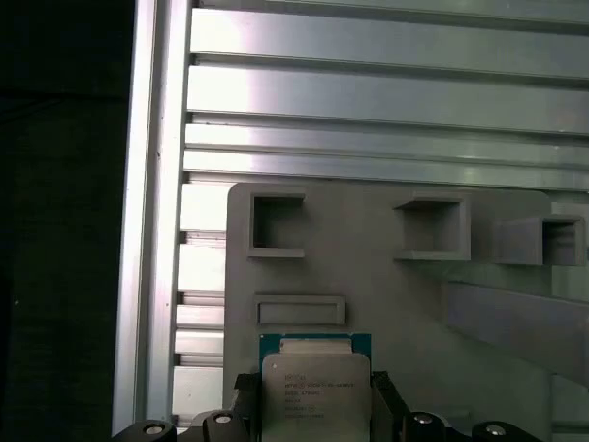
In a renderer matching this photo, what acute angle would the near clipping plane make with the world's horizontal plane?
7 degrees
